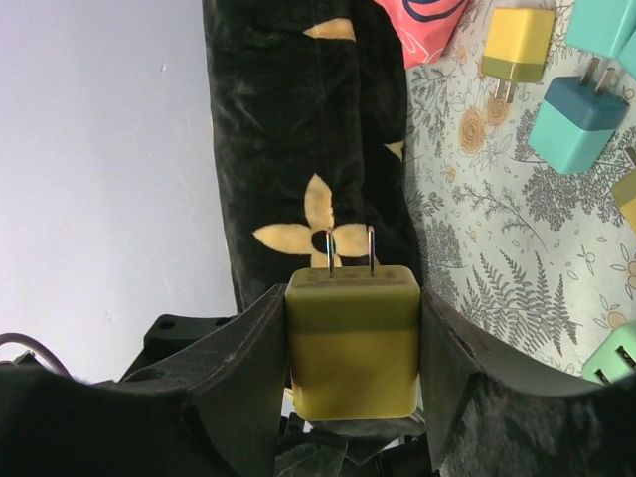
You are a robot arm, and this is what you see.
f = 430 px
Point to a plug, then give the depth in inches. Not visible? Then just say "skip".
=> column 353, row 348, 5.0 inches
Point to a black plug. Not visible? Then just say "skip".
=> skip
